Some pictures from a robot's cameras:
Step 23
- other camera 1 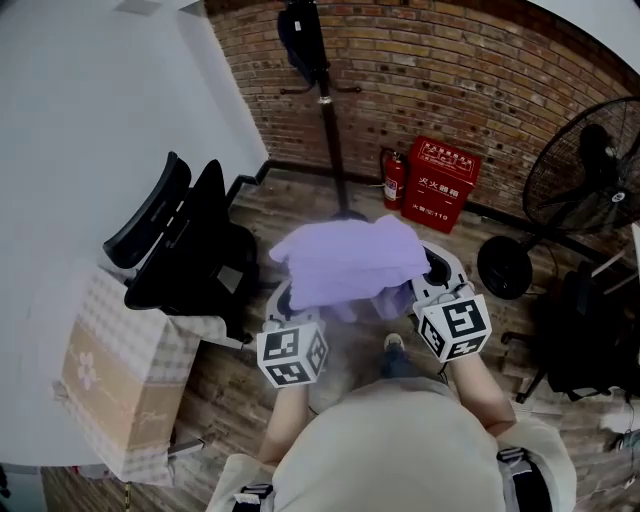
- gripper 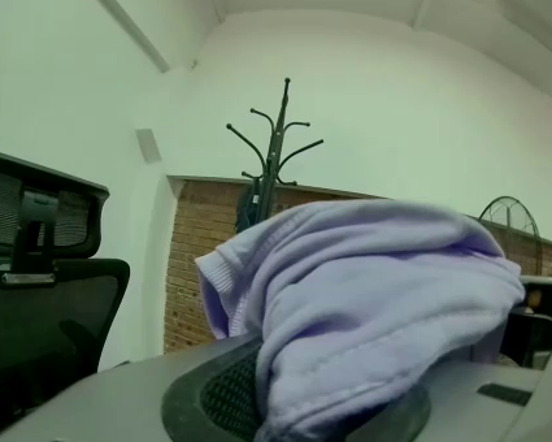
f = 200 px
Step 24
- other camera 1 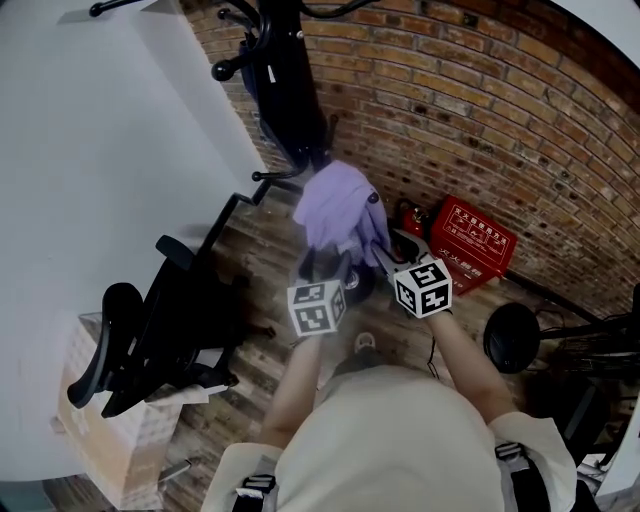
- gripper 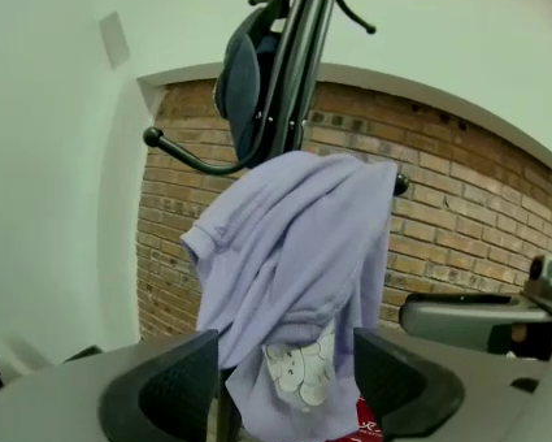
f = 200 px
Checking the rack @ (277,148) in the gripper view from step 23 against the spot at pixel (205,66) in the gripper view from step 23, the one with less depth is the rack @ (277,148) in the gripper view from step 23.
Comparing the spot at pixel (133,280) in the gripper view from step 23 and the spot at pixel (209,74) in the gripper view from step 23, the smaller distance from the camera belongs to the spot at pixel (133,280) in the gripper view from step 23.
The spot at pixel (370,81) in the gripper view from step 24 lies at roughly 0.480 meters from the camera.
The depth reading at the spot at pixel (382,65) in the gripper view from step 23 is 1.063 meters.
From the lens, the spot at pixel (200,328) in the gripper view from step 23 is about 1.139 meters away.
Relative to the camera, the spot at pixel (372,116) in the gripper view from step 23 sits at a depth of 1.018 meters.
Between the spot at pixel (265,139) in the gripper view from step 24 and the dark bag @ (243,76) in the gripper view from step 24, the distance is 0.075 meters.
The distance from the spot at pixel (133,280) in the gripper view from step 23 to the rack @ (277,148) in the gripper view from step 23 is 1.137 meters.
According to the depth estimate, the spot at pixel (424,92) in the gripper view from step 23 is 0.989 meters from the camera.
